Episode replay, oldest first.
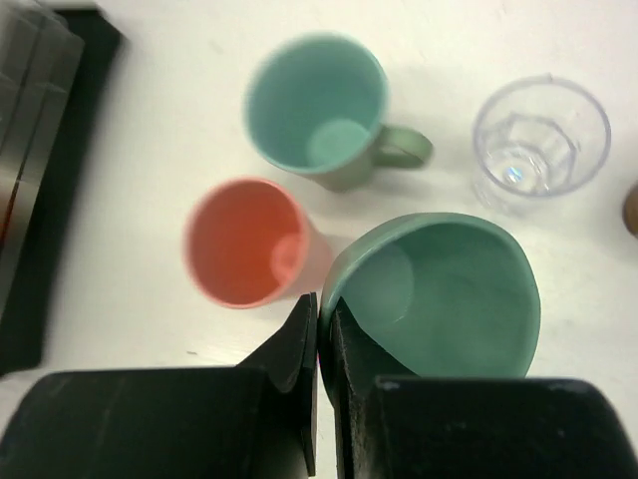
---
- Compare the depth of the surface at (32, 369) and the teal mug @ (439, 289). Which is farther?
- The surface at (32, 369) is further away.
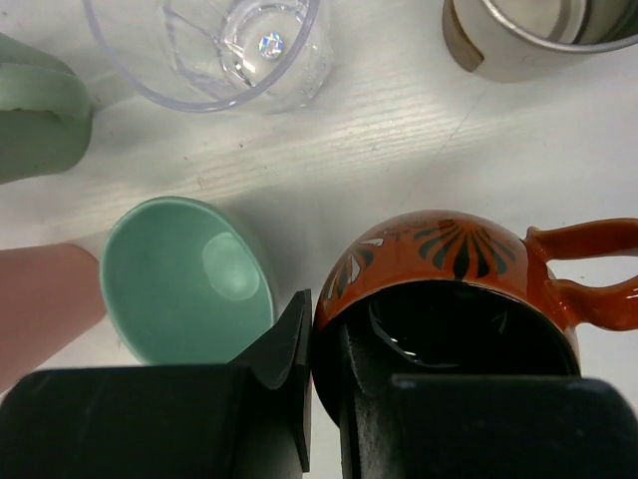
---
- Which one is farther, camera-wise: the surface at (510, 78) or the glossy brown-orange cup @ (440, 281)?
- The surface at (510, 78) is farther.
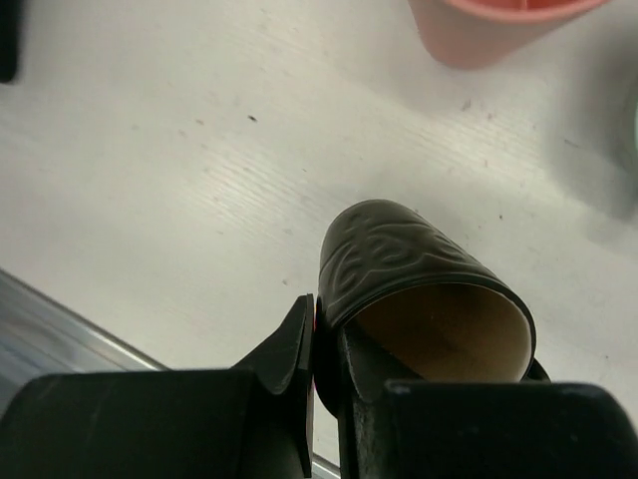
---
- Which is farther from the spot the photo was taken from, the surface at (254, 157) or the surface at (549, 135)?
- It would be the surface at (254, 157).
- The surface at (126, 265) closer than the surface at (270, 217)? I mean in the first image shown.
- nope
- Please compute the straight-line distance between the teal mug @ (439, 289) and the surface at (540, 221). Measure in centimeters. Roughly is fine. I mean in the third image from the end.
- It's about 21 cm.
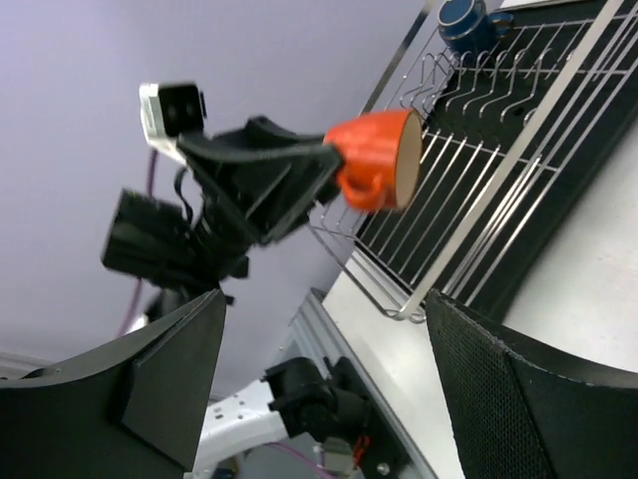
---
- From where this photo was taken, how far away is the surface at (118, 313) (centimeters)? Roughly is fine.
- 67 cm or so.
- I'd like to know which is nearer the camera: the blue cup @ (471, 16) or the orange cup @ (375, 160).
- The orange cup, it seems.
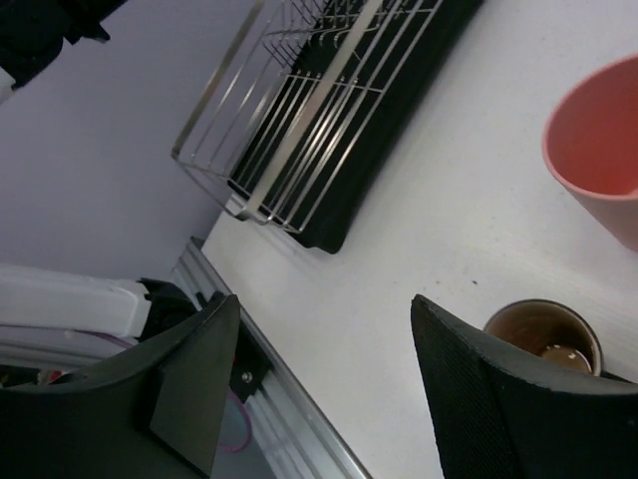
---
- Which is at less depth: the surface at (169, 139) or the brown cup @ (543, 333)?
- The brown cup @ (543, 333).
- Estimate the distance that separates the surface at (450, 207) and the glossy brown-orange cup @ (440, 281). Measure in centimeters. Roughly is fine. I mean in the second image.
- It's about 13 cm.
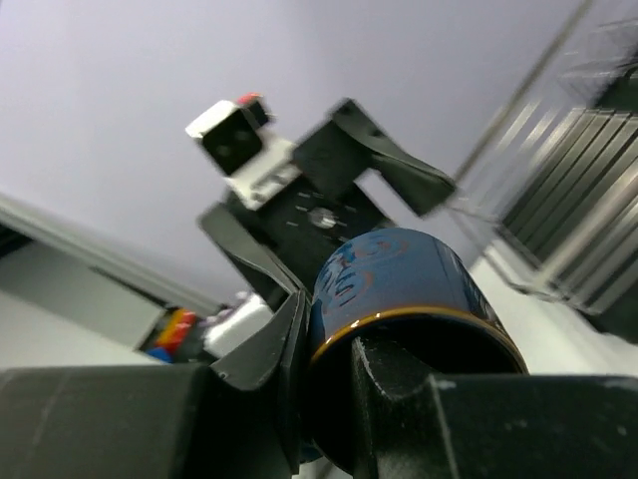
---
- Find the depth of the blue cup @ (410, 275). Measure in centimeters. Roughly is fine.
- 12 cm.
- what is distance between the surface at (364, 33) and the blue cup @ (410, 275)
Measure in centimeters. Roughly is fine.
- 60 cm or so.
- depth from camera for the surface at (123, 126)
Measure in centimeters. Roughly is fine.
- About 66 cm.
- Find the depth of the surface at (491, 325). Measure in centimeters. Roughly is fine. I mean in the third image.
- I'd estimate 13 cm.
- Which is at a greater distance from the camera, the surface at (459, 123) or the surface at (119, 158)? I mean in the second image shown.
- My answer is the surface at (119, 158).
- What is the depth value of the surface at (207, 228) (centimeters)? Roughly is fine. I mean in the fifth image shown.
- Maybe 81 cm.
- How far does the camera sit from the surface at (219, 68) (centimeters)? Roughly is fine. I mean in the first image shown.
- 43 cm, roughly.
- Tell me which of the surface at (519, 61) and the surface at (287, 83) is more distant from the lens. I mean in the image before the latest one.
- That's the surface at (287, 83).
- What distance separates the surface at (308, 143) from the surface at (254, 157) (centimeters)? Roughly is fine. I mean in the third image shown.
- The distance is about 4 cm.
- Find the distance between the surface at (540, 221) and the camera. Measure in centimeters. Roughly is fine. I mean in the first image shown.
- Roughly 33 cm.
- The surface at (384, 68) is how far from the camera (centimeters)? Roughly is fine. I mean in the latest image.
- Approximately 63 cm.
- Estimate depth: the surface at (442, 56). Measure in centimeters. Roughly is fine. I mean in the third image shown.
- 21 cm from the camera.
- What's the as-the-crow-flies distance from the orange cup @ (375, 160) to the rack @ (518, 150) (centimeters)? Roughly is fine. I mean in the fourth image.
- Straight line: 18 cm.
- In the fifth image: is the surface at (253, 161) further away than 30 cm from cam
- yep
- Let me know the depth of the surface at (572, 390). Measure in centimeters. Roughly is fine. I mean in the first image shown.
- About 3 cm.
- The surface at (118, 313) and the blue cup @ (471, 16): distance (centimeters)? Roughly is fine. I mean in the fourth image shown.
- Just about 70 cm.
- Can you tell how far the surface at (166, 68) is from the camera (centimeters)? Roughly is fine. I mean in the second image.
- It's about 16 cm away.
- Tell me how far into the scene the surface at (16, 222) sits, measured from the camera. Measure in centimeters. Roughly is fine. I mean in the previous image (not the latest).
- Around 62 cm.
